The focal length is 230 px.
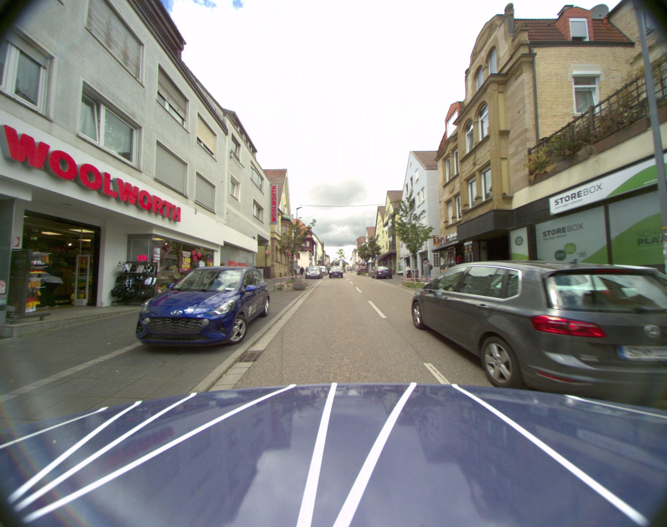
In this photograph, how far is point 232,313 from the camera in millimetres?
4408

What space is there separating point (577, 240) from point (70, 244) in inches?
928

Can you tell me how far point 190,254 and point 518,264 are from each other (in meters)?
16.5

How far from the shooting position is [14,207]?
486cm

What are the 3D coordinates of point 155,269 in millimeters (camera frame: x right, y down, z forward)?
(-6386, 101, 8319)

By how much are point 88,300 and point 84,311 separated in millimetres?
467

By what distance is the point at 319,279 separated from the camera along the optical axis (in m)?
26.4

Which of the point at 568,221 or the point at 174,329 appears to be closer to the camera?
the point at 174,329

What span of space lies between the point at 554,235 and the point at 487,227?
302 cm

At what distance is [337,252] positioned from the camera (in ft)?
223

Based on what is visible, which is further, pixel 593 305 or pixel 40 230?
pixel 40 230

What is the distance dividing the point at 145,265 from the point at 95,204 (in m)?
2.71

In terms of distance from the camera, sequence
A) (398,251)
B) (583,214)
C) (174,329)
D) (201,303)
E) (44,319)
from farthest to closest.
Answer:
(398,251), (583,214), (44,319), (201,303), (174,329)

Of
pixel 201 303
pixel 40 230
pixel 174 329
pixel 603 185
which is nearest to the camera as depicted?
pixel 174 329

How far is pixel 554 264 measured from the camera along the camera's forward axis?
955 centimetres

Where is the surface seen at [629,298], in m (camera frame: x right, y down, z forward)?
(2.34, 0.26, 1.86)

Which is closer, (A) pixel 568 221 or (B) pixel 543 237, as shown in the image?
(A) pixel 568 221

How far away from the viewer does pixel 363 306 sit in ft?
29.2

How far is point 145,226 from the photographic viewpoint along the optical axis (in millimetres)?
7838

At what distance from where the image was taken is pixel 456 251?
56.3ft

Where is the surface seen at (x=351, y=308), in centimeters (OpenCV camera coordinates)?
(60, 154, 840)

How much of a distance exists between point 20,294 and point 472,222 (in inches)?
670

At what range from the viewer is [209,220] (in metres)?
11.8
